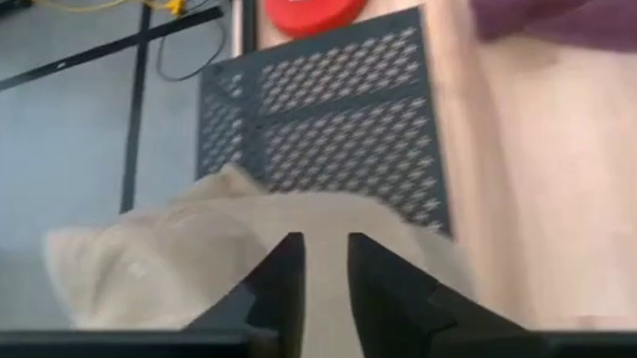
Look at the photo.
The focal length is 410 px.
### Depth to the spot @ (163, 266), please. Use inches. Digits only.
6.9

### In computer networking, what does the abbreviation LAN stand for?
Local area network

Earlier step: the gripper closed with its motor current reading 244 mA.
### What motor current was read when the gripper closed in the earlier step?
The motor current read 244 mA when the gripper closed.

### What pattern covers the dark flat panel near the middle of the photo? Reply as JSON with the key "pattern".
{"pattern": "rows of small holes"}

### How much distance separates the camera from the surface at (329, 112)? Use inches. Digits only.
13.3

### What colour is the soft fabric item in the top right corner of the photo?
The fabric in the top right corner is purple.

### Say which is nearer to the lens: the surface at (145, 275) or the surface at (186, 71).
surface at (145, 275)

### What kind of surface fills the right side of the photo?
A pale, wood-coloured tabletop

